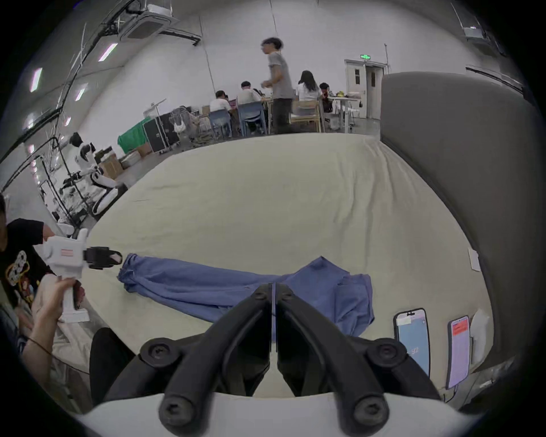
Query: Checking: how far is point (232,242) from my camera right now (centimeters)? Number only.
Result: 42.4
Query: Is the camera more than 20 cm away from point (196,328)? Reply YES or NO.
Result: YES
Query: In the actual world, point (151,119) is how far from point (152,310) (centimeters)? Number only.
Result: 578.9
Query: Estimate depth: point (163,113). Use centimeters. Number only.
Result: 514.5
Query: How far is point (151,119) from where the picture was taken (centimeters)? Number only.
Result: 348.6
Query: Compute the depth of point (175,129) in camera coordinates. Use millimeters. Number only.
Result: 2911
